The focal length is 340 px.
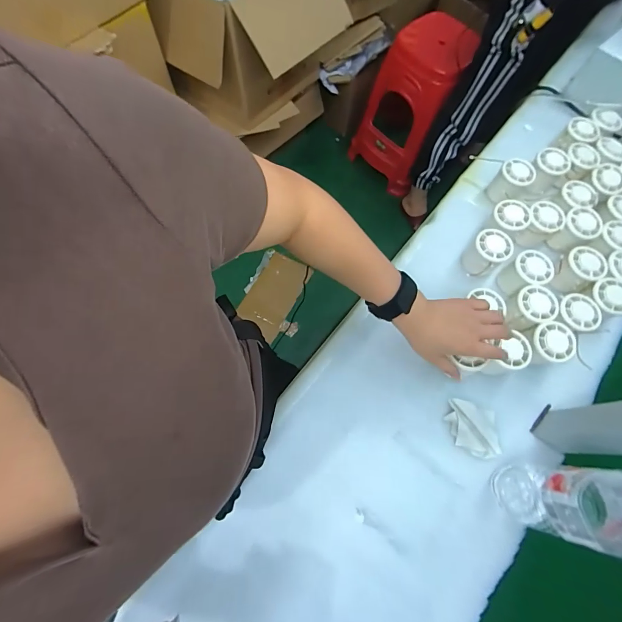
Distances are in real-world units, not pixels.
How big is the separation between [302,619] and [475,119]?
1.340 m

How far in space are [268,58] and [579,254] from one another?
35.57 inches

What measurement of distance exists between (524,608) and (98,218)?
3.413 ft

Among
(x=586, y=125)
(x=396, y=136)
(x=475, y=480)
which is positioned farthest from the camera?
(x=396, y=136)

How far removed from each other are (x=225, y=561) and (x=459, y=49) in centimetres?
149.6

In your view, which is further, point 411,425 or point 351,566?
point 411,425

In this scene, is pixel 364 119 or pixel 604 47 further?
pixel 364 119

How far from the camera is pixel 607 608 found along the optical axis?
68.4cm

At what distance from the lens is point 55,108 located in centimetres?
10.6

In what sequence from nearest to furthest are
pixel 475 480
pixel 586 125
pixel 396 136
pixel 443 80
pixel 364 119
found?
pixel 475 480, pixel 586 125, pixel 443 80, pixel 364 119, pixel 396 136

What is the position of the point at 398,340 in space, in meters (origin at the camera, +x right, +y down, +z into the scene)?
(0.127, 0.043, 0.501)

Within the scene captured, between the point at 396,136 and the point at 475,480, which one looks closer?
the point at 475,480

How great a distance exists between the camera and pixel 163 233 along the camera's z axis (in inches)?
5.54

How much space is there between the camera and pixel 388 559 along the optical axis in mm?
410

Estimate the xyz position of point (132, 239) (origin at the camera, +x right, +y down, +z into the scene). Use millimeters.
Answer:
(-68, -27, 130)

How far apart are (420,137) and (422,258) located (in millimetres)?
990

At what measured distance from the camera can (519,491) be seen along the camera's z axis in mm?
428

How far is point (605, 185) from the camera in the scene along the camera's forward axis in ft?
1.869

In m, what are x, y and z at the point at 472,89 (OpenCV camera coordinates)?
(0.507, -0.694, 1.078)

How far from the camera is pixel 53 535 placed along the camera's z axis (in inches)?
6.58

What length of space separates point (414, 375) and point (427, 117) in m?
1.171

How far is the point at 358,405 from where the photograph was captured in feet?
1.585

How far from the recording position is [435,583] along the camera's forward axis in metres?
0.400
